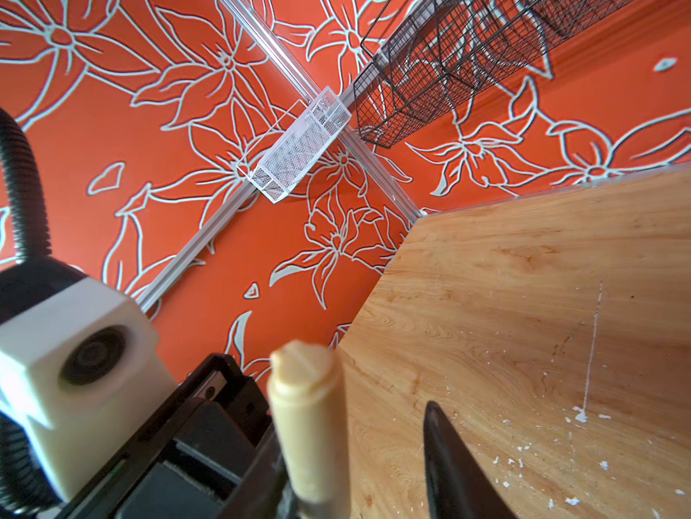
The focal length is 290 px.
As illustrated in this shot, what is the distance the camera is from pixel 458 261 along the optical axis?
630 mm

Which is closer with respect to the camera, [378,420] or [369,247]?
[378,420]

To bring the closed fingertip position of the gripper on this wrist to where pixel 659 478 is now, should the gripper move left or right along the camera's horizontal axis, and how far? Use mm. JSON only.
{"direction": "right", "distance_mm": 267}

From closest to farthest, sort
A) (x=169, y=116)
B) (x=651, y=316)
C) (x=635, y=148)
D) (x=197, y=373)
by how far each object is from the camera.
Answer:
(x=197, y=373) → (x=651, y=316) → (x=635, y=148) → (x=169, y=116)

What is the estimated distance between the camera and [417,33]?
0.482m

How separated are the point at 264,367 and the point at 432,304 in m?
0.449

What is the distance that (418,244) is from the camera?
2.670 ft

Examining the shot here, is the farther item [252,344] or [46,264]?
[252,344]

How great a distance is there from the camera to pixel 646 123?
1.300 ft

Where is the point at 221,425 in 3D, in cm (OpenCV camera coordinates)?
(-5.6, 7.0, 13.8)

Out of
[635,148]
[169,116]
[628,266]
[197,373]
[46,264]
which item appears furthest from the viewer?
[169,116]

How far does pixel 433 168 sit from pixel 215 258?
58.7 centimetres

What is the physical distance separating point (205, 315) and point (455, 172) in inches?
27.00

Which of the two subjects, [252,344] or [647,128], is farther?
[252,344]

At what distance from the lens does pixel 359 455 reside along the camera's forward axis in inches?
19.99

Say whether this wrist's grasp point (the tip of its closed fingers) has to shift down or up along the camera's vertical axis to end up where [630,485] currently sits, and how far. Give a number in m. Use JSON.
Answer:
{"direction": "down", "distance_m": 0.141}

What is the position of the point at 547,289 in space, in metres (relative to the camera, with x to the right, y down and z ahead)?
(0.310, 0.043, 0.426)

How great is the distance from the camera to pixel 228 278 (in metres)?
0.725

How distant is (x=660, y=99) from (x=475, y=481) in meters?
0.569

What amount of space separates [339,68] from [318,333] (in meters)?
0.636

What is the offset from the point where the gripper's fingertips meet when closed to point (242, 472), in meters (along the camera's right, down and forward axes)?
(-0.046, 0.032, 0.026)

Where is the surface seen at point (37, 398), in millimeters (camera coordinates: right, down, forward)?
(-85, 36, 87)

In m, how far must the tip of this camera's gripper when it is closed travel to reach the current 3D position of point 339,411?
0.047

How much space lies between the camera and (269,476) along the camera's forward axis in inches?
2.66

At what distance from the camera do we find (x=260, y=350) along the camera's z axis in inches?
29.73

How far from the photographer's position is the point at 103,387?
102mm

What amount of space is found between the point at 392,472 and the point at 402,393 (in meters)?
0.114
